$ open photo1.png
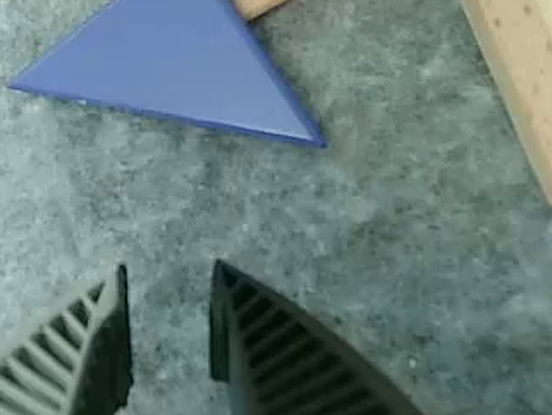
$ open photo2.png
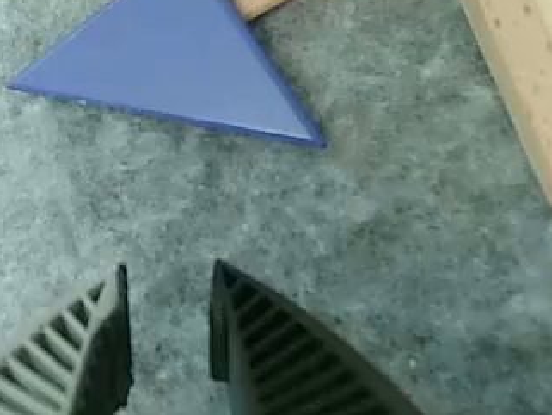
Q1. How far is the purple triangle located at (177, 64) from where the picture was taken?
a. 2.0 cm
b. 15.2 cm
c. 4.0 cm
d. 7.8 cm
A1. b. 15.2 cm

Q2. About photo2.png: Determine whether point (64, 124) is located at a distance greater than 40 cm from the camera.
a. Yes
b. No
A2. b. No

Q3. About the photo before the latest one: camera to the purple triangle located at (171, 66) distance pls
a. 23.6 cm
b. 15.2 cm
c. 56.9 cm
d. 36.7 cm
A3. b. 15.2 cm

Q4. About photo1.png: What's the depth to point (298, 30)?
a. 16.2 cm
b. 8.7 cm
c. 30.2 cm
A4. a. 16.2 cm

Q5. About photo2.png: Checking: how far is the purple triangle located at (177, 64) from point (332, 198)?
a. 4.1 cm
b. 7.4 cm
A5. a. 4.1 cm

